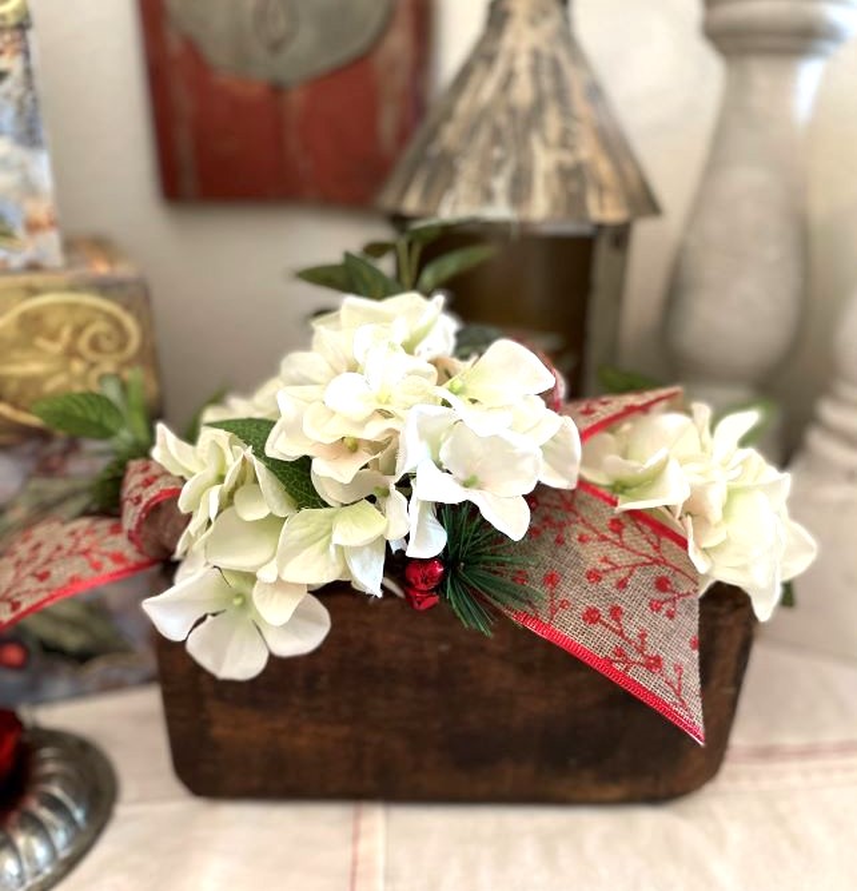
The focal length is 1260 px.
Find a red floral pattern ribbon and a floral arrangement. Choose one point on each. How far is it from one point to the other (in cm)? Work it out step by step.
Red floral pattern ribbon: at (616, 584), depth: about 54.3 cm
Floral arrangement: at (417, 480), depth: about 49.6 cm
Gap across the image: about 9.7 cm
Depth gap = 54.3 - 49.6 = 4.7 cm
Straight-line distance = sqrt(gap across the image^2 + depth gap^2) = sqrt(9.7^2 + 4.7^2) = 10.8 cm
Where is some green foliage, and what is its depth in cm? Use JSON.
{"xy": [405, 263], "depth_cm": 64.3}
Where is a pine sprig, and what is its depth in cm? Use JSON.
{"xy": [479, 569], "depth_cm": 53.2}
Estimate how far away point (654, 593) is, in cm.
54.4
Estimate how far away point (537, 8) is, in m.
0.71
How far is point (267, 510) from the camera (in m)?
0.53
